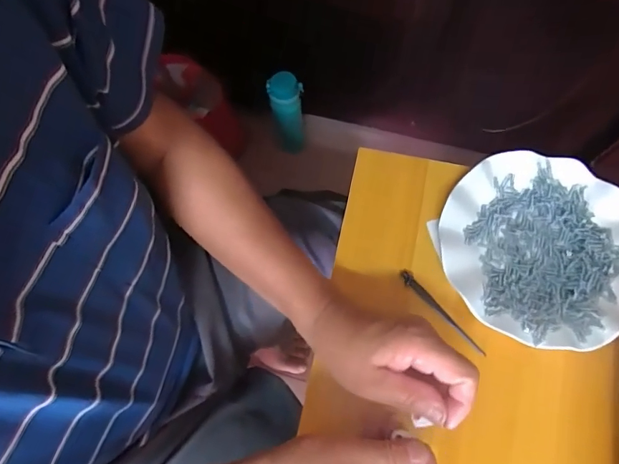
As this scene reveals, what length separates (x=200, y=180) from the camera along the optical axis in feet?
1.27

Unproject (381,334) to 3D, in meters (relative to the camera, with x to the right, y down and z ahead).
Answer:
(0.053, 0.076, 0.321)

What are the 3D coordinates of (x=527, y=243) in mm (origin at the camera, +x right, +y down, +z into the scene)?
(212, 11, 423)

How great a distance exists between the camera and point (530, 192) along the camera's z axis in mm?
431

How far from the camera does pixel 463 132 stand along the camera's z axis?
942mm

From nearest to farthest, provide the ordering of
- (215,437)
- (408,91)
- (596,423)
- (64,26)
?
(64,26) < (596,423) < (215,437) < (408,91)

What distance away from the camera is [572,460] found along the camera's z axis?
0.38 m

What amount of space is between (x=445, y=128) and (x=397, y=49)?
212 millimetres

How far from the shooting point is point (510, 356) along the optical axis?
0.42m

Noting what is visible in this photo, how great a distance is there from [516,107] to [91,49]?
0.81 meters

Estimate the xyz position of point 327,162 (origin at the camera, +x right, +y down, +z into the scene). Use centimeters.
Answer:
(4.5, -17.2, 107.8)

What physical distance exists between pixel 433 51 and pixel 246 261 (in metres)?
0.64

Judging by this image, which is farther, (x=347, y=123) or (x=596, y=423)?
(x=347, y=123)

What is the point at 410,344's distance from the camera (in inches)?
12.31

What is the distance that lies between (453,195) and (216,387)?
32.0 centimetres

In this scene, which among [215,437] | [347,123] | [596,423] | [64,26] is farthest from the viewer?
[347,123]

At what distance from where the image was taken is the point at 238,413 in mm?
496

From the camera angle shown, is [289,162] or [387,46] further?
[289,162]

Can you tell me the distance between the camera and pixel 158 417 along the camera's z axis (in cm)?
43.7

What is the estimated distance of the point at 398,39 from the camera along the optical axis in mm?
819

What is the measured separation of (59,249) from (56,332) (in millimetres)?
53

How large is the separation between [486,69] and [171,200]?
0.68m

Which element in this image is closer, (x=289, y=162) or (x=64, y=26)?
(x=64, y=26)
